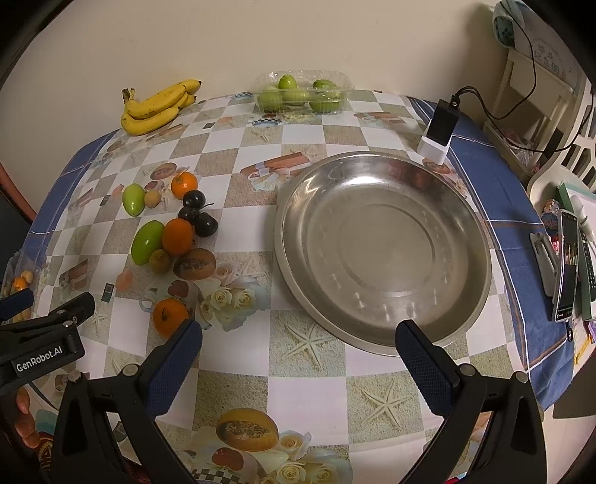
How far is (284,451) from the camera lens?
135 millimetres

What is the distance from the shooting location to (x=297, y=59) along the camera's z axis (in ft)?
1.217

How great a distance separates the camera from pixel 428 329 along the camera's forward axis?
0.180 m

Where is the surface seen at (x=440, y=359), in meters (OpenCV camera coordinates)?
(0.054, 0.039, 0.067)

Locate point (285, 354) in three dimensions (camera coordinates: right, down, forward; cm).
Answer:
(-1.0, 8.5, 18.5)

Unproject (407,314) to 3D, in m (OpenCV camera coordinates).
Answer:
(0.106, 0.056, 0.195)

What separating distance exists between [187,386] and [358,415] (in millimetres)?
153

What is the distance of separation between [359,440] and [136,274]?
291 millimetres

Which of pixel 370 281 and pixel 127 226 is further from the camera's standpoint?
pixel 127 226

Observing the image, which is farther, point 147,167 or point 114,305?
point 147,167

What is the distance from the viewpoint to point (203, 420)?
0.498ft

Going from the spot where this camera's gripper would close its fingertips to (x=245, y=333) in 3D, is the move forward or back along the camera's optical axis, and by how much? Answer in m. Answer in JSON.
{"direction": "forward", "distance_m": 0.066}

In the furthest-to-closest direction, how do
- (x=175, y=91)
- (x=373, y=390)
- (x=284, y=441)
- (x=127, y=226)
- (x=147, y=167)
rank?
(x=175, y=91), (x=147, y=167), (x=127, y=226), (x=373, y=390), (x=284, y=441)

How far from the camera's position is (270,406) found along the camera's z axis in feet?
0.528

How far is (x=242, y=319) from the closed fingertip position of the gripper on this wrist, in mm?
91

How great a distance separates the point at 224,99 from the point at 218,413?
0.589 m

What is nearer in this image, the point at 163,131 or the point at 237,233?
the point at 237,233

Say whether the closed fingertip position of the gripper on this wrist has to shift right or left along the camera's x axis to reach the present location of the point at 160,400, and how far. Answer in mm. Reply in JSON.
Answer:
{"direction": "left", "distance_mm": 50}

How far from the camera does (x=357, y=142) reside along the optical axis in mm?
316

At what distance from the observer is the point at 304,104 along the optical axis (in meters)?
0.344

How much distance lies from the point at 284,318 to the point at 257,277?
49 mm

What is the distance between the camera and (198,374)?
0.176m

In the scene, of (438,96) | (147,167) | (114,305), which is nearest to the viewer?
(114,305)

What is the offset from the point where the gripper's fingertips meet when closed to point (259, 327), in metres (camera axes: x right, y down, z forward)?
(-0.035, 0.028, 0.068)

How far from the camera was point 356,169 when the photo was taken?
0.260 metres

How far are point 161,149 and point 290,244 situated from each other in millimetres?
344

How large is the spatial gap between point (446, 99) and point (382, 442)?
0.705m
